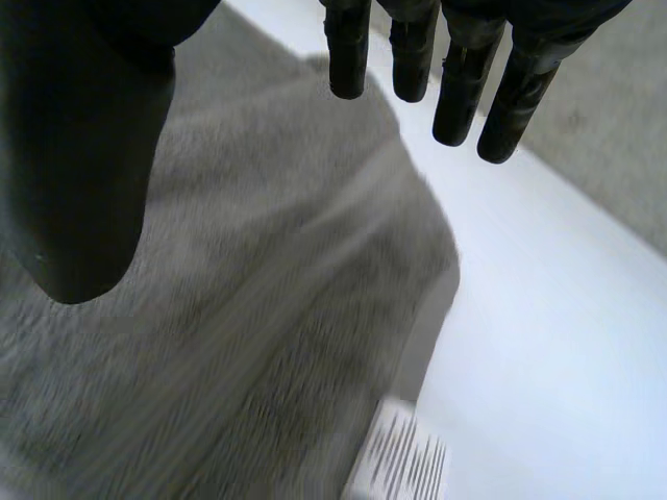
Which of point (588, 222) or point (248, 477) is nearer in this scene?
point (248, 477)

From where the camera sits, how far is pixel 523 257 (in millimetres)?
369

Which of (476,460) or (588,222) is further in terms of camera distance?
(588,222)

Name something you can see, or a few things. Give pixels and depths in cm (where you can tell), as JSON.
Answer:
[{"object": "white label", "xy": [401, 463], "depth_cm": 17.9}, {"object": "towel", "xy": [241, 311]}]

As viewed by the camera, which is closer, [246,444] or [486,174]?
[246,444]

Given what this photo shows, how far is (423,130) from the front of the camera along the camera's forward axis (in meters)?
0.501

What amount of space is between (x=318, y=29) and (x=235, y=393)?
591 millimetres

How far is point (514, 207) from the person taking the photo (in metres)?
0.453

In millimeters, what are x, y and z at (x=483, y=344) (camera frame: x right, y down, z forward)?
(97, 62, 260)

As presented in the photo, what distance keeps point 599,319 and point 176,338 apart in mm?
349

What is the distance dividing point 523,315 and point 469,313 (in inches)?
2.22

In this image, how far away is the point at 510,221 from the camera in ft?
1.366

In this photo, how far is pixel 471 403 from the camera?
222mm

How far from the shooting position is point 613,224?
0.586 m

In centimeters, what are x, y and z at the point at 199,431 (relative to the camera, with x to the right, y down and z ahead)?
(-5.0, 7.1, 15.7)

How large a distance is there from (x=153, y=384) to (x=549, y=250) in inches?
15.11

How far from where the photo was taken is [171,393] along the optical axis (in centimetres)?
16.0

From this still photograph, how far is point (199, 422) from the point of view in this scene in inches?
6.25
